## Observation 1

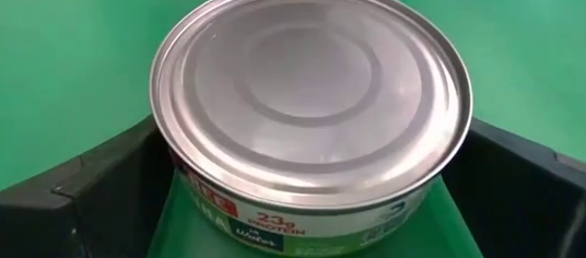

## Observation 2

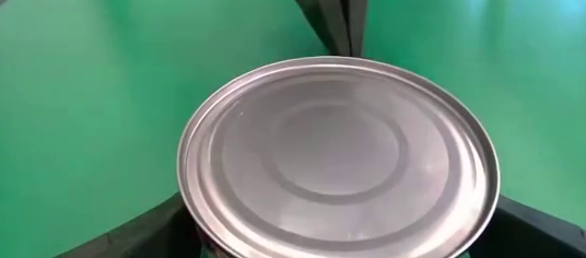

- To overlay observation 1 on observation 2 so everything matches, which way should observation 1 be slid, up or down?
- down
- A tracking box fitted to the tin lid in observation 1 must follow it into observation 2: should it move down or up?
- down
